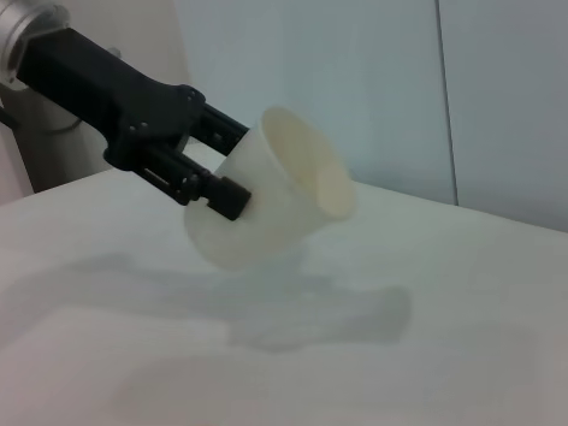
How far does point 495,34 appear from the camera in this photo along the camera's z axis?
0.515 meters

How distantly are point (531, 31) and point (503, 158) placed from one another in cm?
10.3

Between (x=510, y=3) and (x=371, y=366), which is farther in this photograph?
(x=510, y=3)

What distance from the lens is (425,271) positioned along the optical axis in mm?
511

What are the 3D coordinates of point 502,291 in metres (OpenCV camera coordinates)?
(0.141, 0.051, 0.464)

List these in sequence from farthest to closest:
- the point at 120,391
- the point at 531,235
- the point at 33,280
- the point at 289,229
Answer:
the point at 33,280 → the point at 531,235 → the point at 120,391 → the point at 289,229

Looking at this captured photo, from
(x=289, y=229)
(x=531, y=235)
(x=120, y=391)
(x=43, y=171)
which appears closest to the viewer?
(x=289, y=229)

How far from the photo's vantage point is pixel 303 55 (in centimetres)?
70.0

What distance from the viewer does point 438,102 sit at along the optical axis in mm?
585

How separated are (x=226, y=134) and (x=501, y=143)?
240 mm

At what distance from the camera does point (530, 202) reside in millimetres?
548

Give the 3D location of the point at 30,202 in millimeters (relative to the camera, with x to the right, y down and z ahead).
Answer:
(-276, -12, 822)

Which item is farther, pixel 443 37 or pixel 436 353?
pixel 443 37

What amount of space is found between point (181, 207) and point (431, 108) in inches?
10.66

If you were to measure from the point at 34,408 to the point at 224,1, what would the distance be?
18.74 inches

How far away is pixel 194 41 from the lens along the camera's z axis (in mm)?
852

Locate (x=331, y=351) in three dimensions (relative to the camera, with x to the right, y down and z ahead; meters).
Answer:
(0.029, 0.084, 0.441)

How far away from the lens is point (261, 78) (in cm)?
77.1

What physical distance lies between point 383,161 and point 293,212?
0.307 metres

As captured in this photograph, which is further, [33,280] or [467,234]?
[33,280]

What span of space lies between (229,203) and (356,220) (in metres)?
0.260

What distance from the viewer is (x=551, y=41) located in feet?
1.577

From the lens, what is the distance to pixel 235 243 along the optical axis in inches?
15.63
